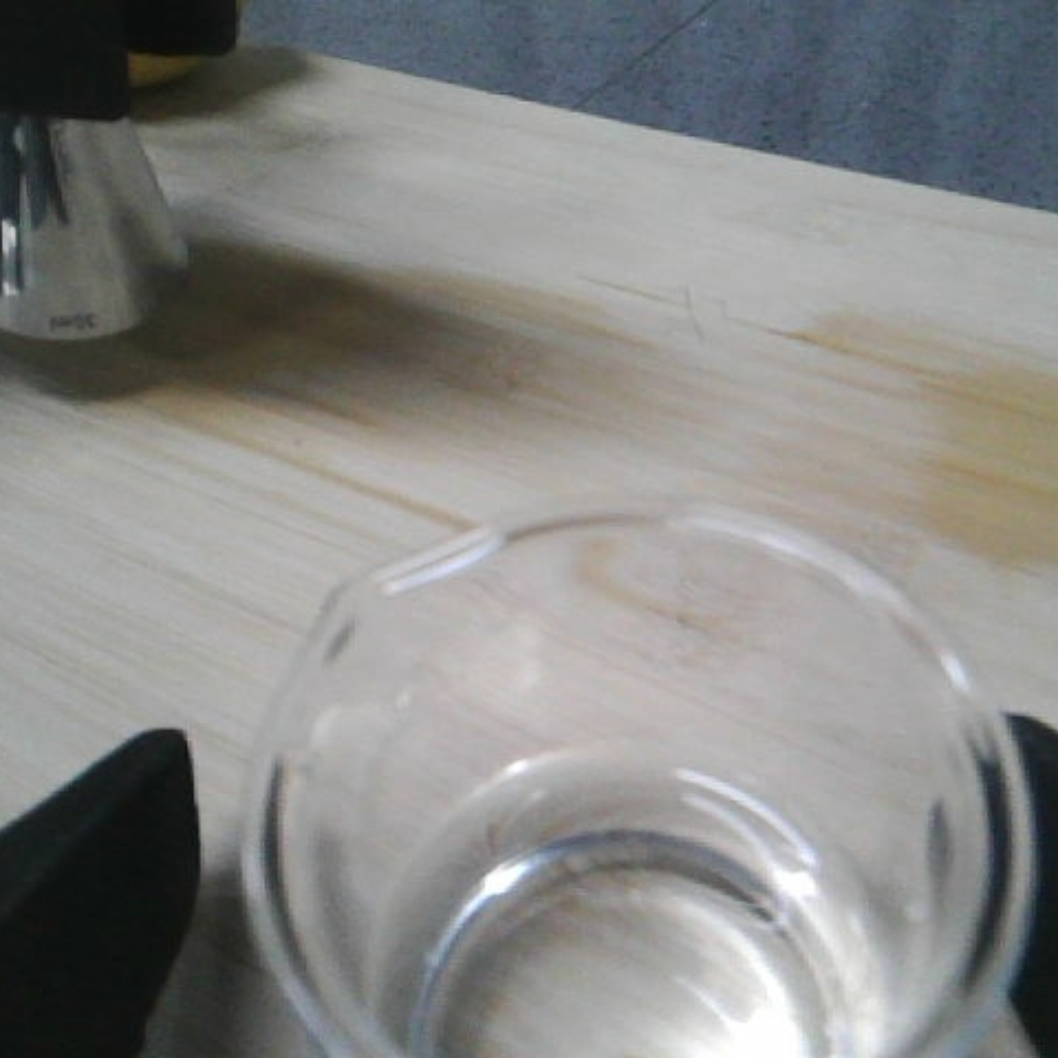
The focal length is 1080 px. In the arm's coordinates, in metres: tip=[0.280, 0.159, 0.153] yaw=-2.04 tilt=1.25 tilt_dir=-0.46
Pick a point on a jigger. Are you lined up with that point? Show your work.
Jigger: pixel (67, 247)
Spot straight below the gripper: (610, 888)
Offset right in the picture ≈ -0.086 m
Offset up in the picture ≈ 0.098 m
Picture right, in the arm's axes = (cos(yaw), sin(yaw)) = (cos(-2.04), sin(-2.04)) = (-0.452, -0.892)
Picture up, in the arm's axes = (-sin(yaw), cos(yaw)) = (0.892, -0.452)
Move = offset right * picture right + offset up * picture up = -0.086 * (-0.452, -0.892) + 0.098 * (0.892, -0.452) = (0.126, 0.032) m
Target = tip + move = (0.280, 0.159) + (0.126, 0.032) = (0.406, 0.191) m
Length of the move = sqrt(0.126^2 + 0.032^2) = 0.130 m
Lined up (within 0.02 m)? 0.130 >= 0.02, so no
